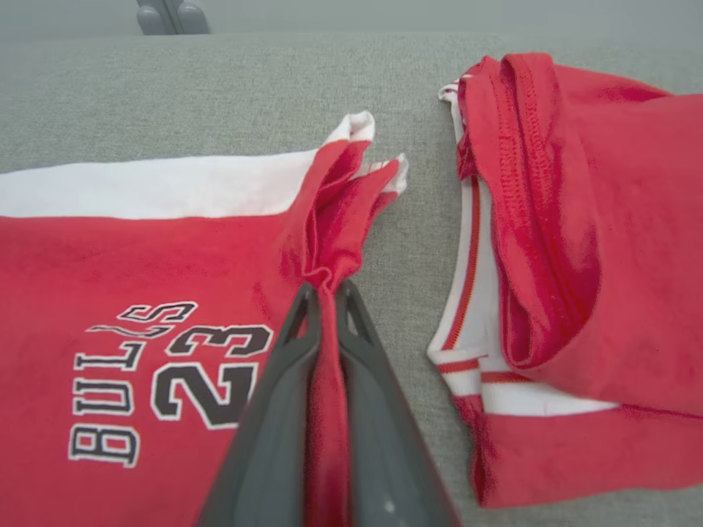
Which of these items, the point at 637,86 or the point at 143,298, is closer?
the point at 143,298

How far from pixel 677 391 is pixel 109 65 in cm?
34.1

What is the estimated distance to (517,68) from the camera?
0.526 feet

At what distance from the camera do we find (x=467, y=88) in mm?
160

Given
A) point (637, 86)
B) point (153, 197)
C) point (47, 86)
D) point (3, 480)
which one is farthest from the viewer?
point (47, 86)

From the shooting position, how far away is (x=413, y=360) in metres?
0.137

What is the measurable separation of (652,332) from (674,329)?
0.011 metres

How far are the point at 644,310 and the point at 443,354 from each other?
0.063m

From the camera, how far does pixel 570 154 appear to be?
13.1 cm

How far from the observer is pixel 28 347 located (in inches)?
4.26

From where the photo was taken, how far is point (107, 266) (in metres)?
0.131

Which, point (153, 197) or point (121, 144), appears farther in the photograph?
point (121, 144)

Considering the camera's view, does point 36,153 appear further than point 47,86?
No

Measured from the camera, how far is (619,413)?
0.119 meters

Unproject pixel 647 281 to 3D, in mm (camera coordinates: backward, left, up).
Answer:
(-127, -98, -6)

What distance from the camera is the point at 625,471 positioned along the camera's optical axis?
0.371ft

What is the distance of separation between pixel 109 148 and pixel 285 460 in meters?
0.200

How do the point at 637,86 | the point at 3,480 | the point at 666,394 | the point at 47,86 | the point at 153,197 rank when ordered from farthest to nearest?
the point at 47,86 > the point at 637,86 > the point at 153,197 > the point at 666,394 > the point at 3,480

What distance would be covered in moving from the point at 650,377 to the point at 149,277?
0.564 ft

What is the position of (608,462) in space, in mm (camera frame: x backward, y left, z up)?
(-113, -77, -59)

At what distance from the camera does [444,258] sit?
158 mm

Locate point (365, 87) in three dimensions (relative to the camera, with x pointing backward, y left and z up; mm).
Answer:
(-213, -8, 103)

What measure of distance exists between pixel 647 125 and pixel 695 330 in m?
0.080
